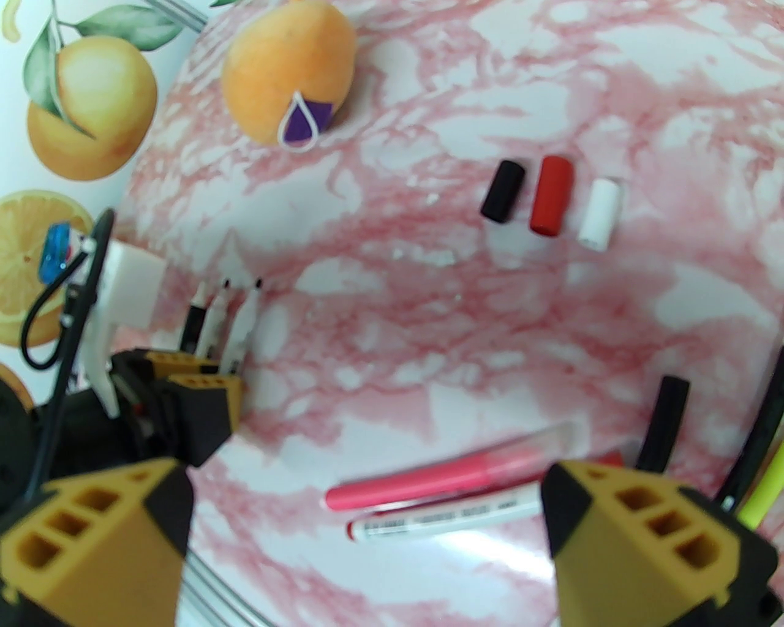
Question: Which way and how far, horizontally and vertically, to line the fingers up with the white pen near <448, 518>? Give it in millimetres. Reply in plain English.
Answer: 34 millimeters to the right and 80 millimeters down, then it's aligned.

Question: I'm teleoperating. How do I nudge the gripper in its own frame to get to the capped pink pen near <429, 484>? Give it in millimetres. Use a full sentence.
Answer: The gripper should go 27 millimeters to the right, 75 millimeters down and 58 millimeters forward.

